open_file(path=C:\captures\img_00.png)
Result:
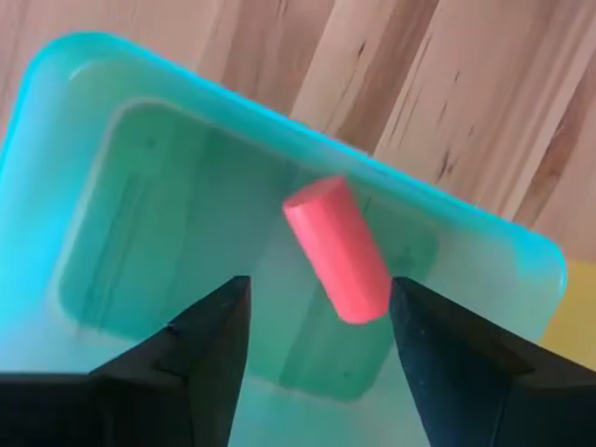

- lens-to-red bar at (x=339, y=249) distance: 16.9 centimeters
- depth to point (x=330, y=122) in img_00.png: 18.7 centimeters
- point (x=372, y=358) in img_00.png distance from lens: 21.6 centimeters
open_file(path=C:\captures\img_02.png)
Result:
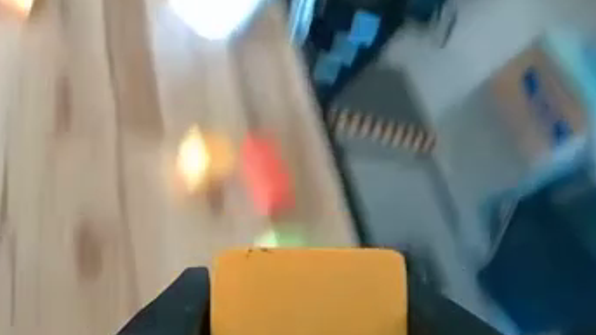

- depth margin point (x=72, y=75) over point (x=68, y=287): 9.7 centimeters
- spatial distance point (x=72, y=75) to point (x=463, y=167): 244.5 centimeters
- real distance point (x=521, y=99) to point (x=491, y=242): 201.9 centimeters
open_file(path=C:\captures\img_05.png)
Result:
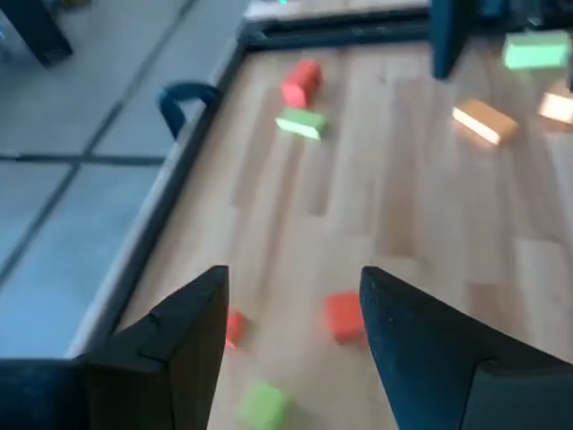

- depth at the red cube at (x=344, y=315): 32.2 centimeters
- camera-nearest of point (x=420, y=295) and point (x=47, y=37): point (x=420, y=295)
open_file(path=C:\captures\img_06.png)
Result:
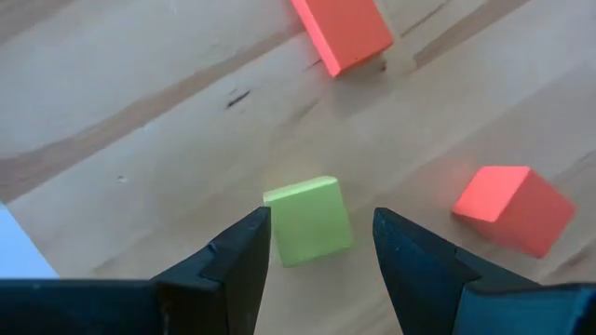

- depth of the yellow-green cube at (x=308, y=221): 11.9 centimeters
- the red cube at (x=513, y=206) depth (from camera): 13.0 centimeters
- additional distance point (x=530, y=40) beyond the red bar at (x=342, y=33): 2.9 centimeters
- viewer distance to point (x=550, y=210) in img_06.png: 13.2 centimeters
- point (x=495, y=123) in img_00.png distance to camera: 20.4 centimeters
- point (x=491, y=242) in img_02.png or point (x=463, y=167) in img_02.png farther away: point (x=463, y=167) in img_02.png
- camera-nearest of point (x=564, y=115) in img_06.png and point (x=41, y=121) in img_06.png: point (x=41, y=121) in img_06.png
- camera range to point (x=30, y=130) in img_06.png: 13.1 centimeters
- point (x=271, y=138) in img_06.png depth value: 14.5 centimeters
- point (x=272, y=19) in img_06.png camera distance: 14.3 centimeters
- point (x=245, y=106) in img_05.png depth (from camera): 57.5 centimeters
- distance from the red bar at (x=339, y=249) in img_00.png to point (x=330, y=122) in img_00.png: 6.0 centimeters
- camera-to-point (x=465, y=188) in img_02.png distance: 258.9 centimeters
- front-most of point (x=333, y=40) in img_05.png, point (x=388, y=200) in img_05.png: point (x=388, y=200) in img_05.png
